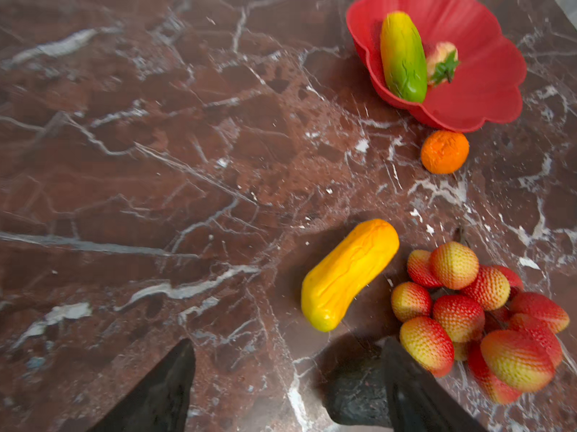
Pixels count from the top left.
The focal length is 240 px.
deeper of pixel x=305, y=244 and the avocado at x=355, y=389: Pixel x=305, y=244
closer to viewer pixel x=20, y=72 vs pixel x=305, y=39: Pixel x=20, y=72
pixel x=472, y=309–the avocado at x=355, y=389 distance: 11.5 cm
